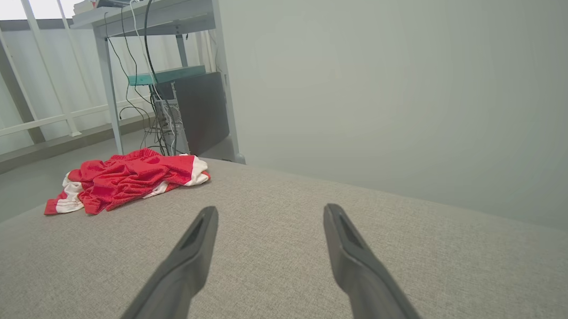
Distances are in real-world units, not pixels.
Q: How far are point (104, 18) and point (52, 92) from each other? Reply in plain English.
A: ~100.4 cm
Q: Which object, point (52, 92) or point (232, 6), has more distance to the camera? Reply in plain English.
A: Probably point (52, 92).
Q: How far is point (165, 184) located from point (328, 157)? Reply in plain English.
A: roughly 47.3 cm
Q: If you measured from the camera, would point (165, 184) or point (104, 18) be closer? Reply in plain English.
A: Point (165, 184) is the nearer one.
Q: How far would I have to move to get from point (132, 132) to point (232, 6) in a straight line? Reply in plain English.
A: approx 178.8 cm
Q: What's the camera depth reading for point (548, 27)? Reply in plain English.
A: About 45.5 cm from the camera.
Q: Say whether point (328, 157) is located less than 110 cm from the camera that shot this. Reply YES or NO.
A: YES
